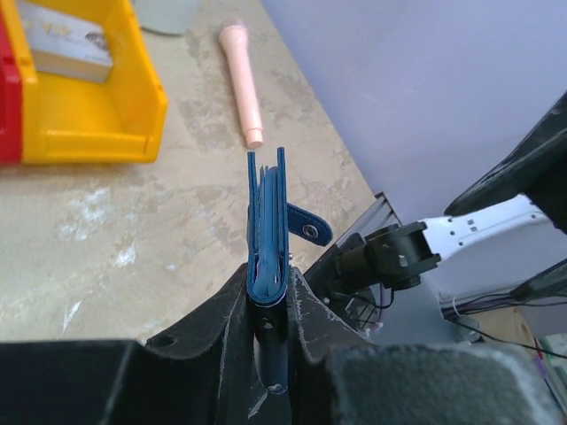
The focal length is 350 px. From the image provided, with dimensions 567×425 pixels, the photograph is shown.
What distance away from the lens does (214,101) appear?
1.691ft

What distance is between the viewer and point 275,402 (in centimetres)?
38.1

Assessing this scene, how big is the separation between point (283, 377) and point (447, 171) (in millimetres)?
685

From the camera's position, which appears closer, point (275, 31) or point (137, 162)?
point (137, 162)

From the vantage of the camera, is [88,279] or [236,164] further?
[236,164]

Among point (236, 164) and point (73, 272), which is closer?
point (73, 272)

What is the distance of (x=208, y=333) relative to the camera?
3.07 inches

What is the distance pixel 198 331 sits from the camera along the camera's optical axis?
7.9 cm

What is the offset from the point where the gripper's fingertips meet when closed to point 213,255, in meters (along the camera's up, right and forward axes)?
(-0.023, -0.080, 0.259)

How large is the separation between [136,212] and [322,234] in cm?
25.9

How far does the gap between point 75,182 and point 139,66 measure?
132mm

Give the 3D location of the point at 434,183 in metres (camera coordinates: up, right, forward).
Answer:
(0.067, 0.309, 0.732)

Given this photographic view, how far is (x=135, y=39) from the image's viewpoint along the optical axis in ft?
1.14

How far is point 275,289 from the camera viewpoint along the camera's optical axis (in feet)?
0.35

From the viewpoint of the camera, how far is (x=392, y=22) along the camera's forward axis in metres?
0.66

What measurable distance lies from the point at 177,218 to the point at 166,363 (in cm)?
36.9

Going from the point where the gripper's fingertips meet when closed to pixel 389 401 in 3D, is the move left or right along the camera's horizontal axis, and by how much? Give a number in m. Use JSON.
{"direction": "right", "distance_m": 0.017}

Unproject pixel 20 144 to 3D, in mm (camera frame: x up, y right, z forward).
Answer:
(55, -210, 267)

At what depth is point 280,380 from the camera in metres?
0.13

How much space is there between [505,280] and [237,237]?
1.964 feet

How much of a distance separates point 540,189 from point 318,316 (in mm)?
198

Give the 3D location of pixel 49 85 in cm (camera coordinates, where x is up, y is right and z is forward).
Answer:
(12.9, -23.9, 34.0)

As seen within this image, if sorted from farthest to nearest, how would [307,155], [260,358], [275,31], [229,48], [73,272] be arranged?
[275,31] > [307,155] > [229,48] > [73,272] > [260,358]

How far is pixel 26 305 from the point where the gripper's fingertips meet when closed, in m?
0.23

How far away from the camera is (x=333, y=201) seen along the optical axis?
0.64m

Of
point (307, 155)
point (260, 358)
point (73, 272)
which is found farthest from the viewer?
point (307, 155)

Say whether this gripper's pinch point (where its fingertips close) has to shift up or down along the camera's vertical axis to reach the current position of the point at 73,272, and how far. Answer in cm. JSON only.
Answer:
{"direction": "down", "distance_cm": 2.5}
